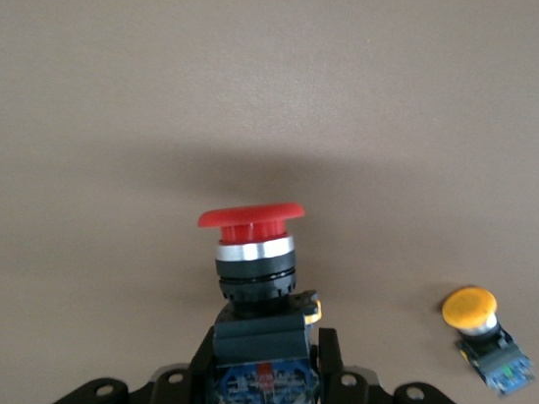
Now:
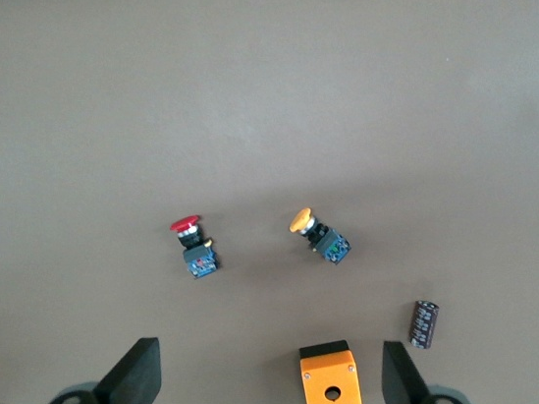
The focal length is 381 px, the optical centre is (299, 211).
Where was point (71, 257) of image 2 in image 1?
[44, 248]
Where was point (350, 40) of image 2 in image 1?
out of view
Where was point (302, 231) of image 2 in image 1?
[472, 331]
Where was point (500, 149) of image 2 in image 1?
out of view
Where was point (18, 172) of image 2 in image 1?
out of view
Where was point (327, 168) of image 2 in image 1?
[534, 232]
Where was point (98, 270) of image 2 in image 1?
[87, 285]
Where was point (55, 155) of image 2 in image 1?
[68, 55]
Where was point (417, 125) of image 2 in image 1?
out of view
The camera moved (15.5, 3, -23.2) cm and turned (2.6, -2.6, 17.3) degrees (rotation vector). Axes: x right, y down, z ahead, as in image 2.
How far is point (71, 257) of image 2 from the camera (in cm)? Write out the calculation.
Match in image 1: (44, 248)
Lens distortion: small
Corrected for the turn = (44, 248) rotated by (-2.6, 2.6, -17.3) degrees = (90, 334)
Shift in y = 334 - 257 = 77 px
Pixels from centre = 334 - 211 = 123 px
Depth = (focal length * move down - pixels from centre * move ahead) / shift = (381 * 3 - 123 * (-23.2)) / 77 = (1143 - (-2853.6)) / 77 = 3996.6 / 77 = 51.9 cm
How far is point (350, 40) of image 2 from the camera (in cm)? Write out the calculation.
Match in image 1: out of view, so can't triangulate
Depth ~ 49.2 cm
